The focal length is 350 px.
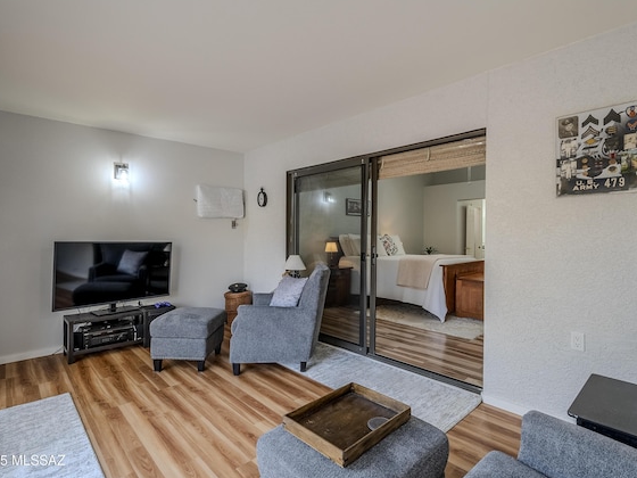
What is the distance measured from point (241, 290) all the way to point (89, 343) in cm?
186

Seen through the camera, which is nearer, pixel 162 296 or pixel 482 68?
pixel 482 68

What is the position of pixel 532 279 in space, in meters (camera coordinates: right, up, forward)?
(1.47, -0.28, 2.33)

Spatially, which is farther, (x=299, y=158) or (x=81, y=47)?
(x=299, y=158)

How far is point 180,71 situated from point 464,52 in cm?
201

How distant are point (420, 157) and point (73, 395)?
3426 millimetres

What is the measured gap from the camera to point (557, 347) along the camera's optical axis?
7.26 ft

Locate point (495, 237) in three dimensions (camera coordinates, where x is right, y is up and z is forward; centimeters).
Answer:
(131, 1, 252)

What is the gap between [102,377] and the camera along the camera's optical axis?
3095 millimetres

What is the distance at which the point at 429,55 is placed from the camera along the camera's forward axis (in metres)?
2.33

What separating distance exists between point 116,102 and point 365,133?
7.58ft

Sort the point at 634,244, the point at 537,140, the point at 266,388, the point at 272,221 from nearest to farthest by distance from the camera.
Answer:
the point at 634,244, the point at 537,140, the point at 266,388, the point at 272,221

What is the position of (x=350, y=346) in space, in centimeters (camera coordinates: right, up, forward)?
(35, -114, 367)

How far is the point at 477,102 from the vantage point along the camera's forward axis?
103 inches

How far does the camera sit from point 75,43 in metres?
2.22

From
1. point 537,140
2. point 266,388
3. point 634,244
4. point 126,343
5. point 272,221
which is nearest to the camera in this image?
point 634,244

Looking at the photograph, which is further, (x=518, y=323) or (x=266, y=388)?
(x=266, y=388)

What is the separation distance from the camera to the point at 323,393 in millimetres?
2742

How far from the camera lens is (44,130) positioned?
3.65m

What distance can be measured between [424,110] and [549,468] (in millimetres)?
2603

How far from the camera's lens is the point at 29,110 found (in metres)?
3.44

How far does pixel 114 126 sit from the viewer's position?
12.8 ft

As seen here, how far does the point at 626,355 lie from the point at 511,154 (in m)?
1.42
